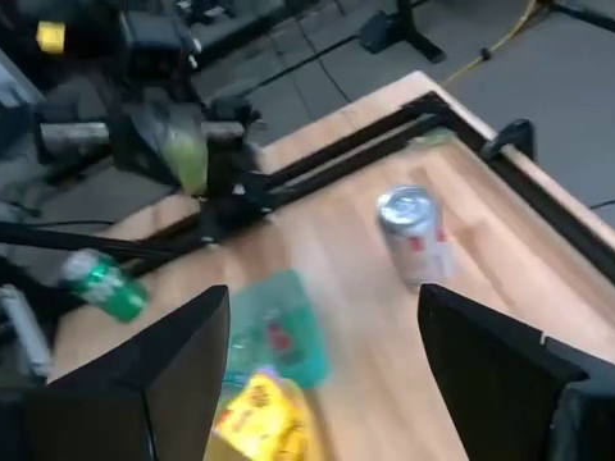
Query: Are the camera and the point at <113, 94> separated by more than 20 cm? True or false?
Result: true
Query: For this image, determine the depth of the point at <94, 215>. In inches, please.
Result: 99.3 in
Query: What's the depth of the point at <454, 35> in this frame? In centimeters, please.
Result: 242.6 cm
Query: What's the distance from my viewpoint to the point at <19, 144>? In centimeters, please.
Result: 275.9 cm
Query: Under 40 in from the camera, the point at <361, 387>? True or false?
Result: true
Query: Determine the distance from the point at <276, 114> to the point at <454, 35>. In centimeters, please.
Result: 113.0 cm
